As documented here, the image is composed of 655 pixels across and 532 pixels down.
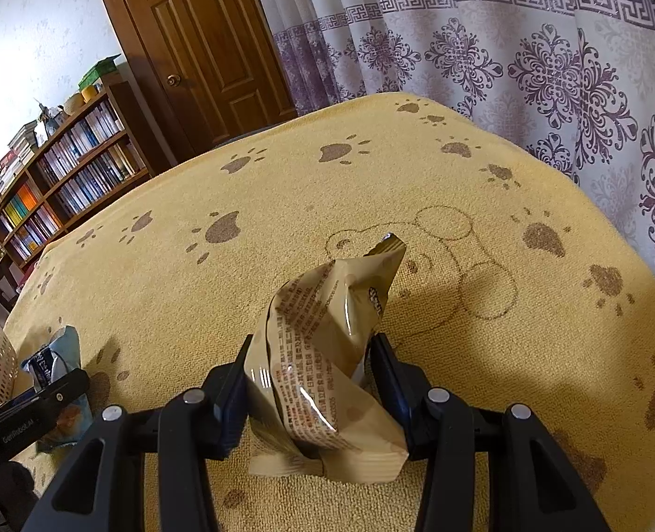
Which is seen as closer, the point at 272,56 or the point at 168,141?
the point at 272,56

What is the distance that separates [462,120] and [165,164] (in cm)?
160.5

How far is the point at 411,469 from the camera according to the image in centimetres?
9.1

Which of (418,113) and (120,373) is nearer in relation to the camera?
(120,373)

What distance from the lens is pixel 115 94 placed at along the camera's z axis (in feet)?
3.154

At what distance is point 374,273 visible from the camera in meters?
0.101

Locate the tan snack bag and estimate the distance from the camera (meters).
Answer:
(323, 356), 0.078 meters

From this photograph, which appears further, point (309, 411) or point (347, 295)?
point (347, 295)

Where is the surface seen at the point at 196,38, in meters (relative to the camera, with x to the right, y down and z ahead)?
(-0.673, -1.202, 1.038)

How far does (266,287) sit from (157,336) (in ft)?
0.297

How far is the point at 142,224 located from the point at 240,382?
32.7 cm

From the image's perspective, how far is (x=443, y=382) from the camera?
0.370ft

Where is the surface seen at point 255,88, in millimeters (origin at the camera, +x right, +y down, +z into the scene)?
(-386, -973, 1319)

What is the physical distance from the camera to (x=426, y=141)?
26.1 centimetres

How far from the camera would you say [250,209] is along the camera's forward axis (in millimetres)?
253

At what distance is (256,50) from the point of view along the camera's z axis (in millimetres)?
1174

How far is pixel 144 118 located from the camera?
1.212 metres

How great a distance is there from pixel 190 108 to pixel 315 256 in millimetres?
1597
